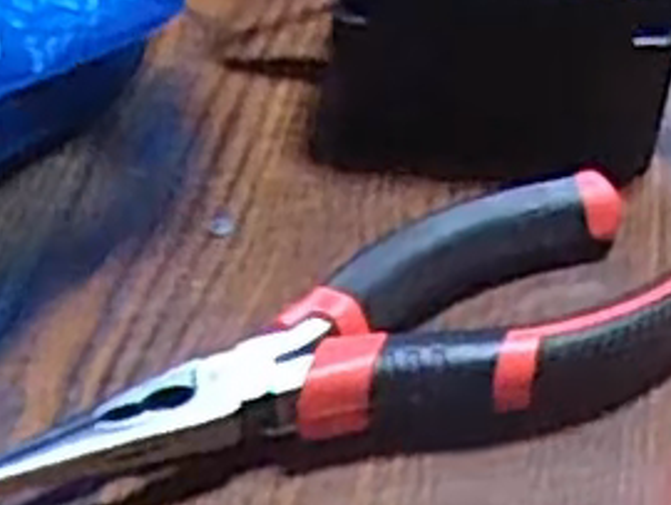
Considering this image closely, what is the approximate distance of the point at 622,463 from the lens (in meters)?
0.28

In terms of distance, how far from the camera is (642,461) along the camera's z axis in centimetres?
28.4

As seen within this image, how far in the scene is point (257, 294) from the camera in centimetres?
32.4

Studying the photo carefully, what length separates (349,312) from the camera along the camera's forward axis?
293mm

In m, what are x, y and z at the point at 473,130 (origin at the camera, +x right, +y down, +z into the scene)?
(0.040, -0.035, 0.435)

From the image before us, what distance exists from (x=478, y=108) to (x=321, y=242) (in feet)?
0.36

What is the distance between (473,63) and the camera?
415 millimetres

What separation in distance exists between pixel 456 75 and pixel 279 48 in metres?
0.05

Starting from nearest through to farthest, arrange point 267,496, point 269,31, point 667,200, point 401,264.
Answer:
point 267,496
point 401,264
point 667,200
point 269,31

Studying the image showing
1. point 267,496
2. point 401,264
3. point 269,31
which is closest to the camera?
point 267,496

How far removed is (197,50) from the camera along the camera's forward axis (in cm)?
39.4

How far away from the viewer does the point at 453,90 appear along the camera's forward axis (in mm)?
423

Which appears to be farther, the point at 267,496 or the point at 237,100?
the point at 237,100

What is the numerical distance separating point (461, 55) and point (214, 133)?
0.08m

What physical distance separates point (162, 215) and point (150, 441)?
0.294 ft

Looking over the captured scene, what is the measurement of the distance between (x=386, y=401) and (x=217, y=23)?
16.0 cm

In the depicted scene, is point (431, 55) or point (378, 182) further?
point (431, 55)

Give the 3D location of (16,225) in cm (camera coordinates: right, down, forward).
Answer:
(-7.4, -0.7, 33.7)

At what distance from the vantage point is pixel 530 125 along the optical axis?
17.07 inches

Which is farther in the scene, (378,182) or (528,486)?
(378,182)

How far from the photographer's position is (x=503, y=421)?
28.7cm

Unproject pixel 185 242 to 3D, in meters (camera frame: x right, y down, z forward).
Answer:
(-0.035, -0.002, 0.335)

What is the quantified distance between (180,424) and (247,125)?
0.12 m
